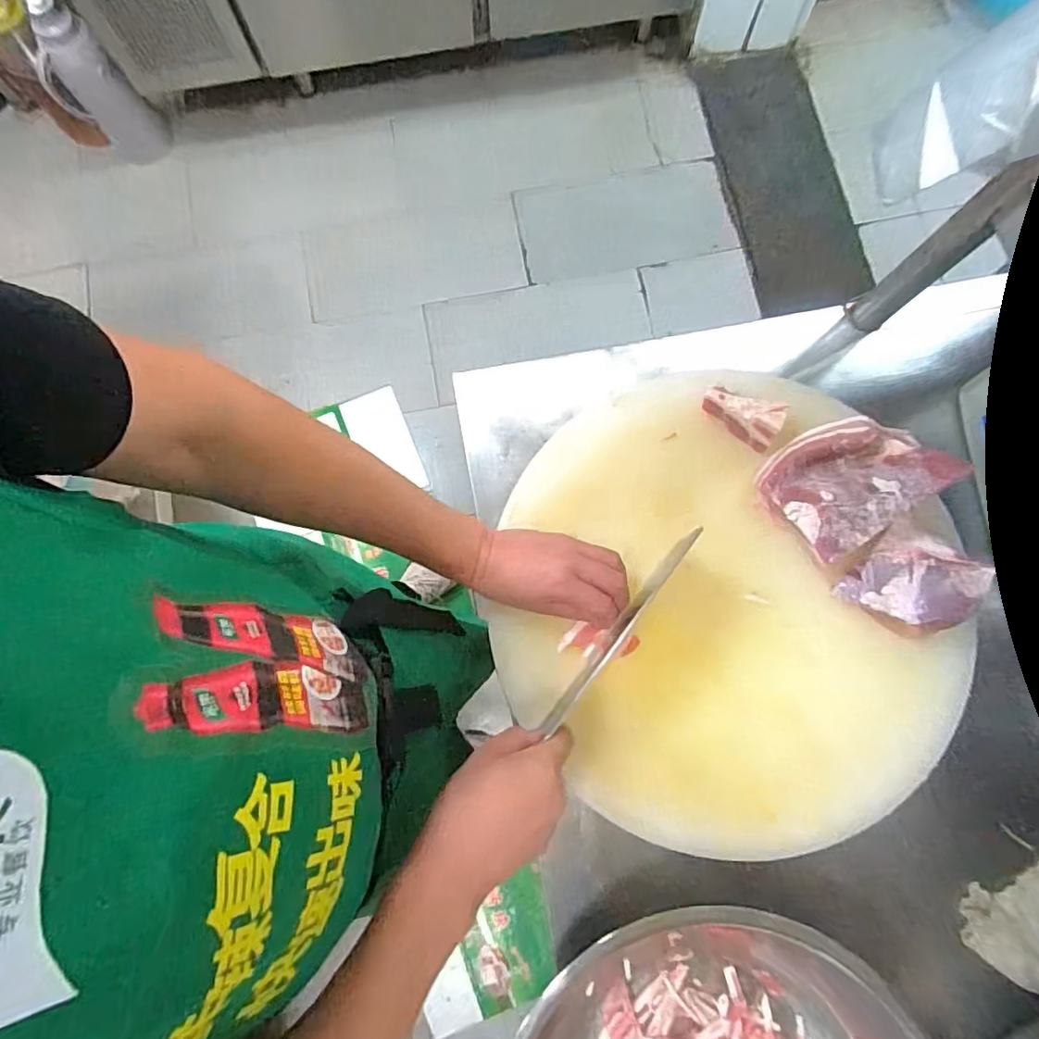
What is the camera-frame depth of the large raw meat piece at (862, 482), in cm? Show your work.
Edges: (819, 559), (961, 460)
True span parallel to the image plane ≈ 16.0 cm
Span in the image = √((961 - 819)² + (559 - 460)²) = 173 px
Focal length ≈ 570 px
Distance = focal length · true span / span in the image = 570 · 16.0 / 173 = 52.7 cm
